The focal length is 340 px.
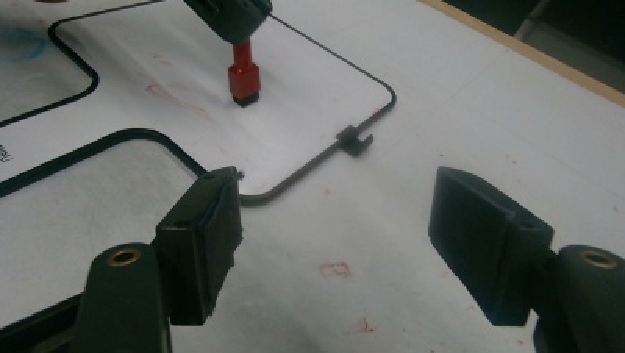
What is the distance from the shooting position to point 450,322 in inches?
6.03

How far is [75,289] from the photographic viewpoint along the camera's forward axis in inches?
5.09

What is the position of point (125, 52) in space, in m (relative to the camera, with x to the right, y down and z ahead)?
(-0.125, -0.083, 0.225)

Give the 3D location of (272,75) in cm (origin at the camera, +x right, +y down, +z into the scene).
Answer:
(-2.8, -7.2, 24.2)

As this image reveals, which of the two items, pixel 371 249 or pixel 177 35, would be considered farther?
pixel 177 35

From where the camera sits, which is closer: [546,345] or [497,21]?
[546,345]

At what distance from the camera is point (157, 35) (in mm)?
246

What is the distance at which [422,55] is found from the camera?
318 millimetres

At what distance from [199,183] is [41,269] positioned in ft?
0.310

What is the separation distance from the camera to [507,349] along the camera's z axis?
0.493 ft

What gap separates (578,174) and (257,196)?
0.236m

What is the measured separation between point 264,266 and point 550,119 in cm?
28.0

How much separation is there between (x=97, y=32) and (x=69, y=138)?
0.349ft

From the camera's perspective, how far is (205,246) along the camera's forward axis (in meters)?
0.071

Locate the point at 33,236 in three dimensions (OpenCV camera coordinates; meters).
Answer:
(-0.116, 0.025, 0.139)

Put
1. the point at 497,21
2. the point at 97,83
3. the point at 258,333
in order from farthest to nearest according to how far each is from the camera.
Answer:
the point at 497,21
the point at 97,83
the point at 258,333

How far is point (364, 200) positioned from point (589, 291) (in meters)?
0.134

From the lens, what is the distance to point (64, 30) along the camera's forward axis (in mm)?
228

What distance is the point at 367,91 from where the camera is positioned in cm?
25.3

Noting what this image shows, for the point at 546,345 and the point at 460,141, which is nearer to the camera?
the point at 546,345

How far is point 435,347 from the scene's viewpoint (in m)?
0.144

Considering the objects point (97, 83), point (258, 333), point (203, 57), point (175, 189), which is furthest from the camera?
point (203, 57)

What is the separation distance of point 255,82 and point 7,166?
0.130 meters
